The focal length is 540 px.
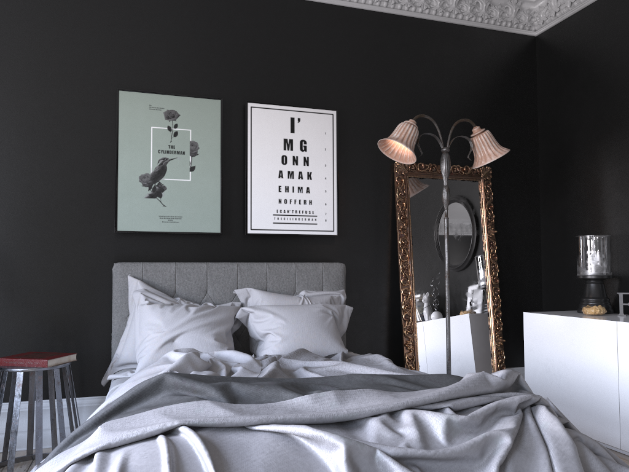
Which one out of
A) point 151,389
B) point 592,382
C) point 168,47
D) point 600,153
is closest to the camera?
point 151,389

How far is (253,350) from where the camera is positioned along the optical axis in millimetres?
3970

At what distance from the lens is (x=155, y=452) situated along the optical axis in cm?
172

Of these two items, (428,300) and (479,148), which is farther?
(428,300)

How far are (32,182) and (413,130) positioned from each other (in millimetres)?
2779

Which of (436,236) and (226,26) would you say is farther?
(436,236)

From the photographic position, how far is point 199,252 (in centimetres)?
424

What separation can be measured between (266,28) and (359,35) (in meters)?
0.83

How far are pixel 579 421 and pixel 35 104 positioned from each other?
14.9 ft

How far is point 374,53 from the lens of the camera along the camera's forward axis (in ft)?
15.7

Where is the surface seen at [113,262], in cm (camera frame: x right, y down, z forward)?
(-149, 11, 404)

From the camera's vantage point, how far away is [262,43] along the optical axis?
4477 millimetres

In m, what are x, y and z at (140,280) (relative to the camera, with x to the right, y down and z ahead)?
(-1.24, 0.24, 3.87)

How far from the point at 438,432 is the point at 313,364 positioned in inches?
45.3

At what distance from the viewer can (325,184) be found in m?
4.54

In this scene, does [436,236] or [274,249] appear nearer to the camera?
[274,249]

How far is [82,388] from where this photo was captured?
394 cm

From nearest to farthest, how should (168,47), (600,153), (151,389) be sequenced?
(151,389), (168,47), (600,153)

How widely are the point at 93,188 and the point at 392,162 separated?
97.0 inches

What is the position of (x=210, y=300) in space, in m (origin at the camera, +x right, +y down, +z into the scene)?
(-0.77, 0.40, 4.07)

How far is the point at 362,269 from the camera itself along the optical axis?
4658mm

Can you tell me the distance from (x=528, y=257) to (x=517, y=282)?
27 cm

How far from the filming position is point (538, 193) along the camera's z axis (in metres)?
5.26
